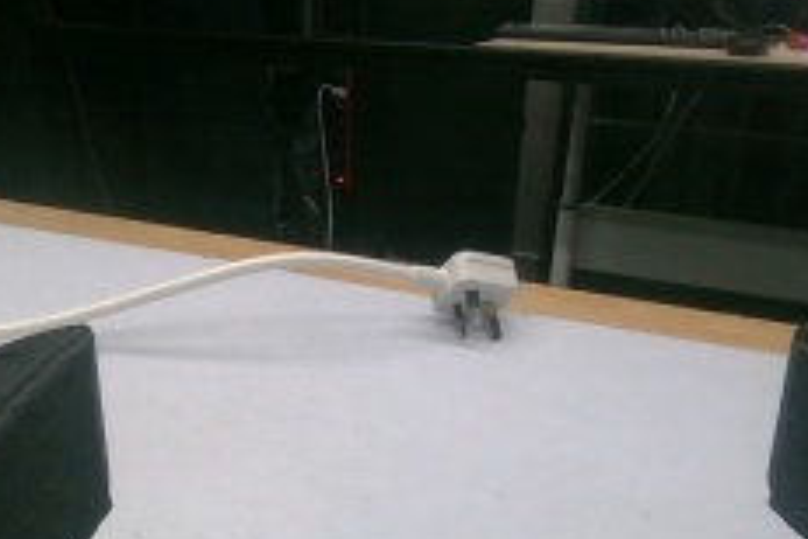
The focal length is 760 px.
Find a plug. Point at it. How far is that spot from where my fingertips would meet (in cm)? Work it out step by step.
Where the fingertips would meet: pixel (415, 366), depth: about 11.2 cm
Plug: pixel (473, 288), depth: about 36.3 cm
Forward = object depth - fingertip depth = 36.3 - 11.2 = 25.1 cm
Right of the fingertips: about 4.8 cm
Down from the fingertips: about -1.9 cm
Total distance = sqrt(forward^2 + right^2 + down^2) = sqrt(25.1^2 + 4.8^2 + (-1.9)^2) = 25.6 cm
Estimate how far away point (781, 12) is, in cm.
145.0
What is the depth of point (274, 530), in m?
0.236
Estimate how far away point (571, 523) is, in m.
0.243
